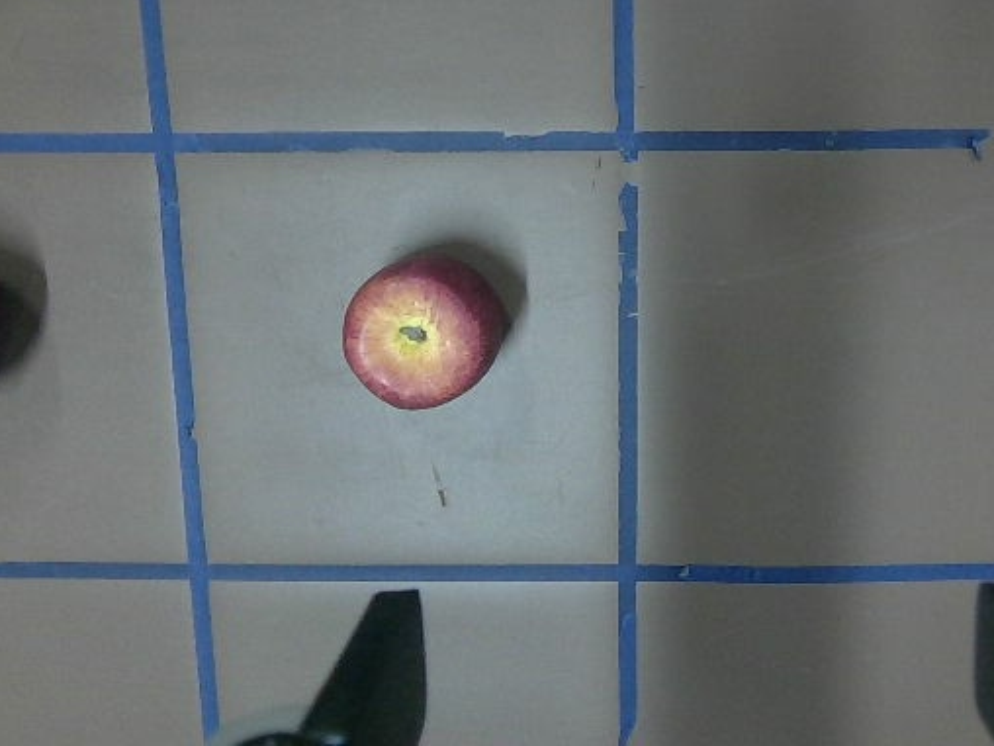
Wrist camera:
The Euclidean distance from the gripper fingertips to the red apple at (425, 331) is 0.282 m.
